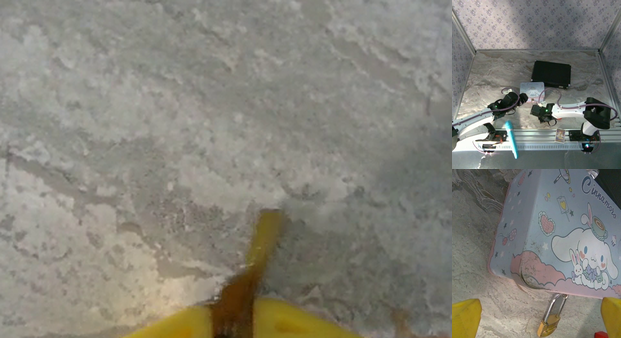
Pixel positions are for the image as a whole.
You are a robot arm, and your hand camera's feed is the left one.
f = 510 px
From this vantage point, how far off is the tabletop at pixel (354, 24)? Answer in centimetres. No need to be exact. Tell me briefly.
Maybe 8 cm.
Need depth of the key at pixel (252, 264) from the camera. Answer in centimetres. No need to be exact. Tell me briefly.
Somewhere near 9 cm.
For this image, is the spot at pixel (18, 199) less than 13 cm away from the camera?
yes
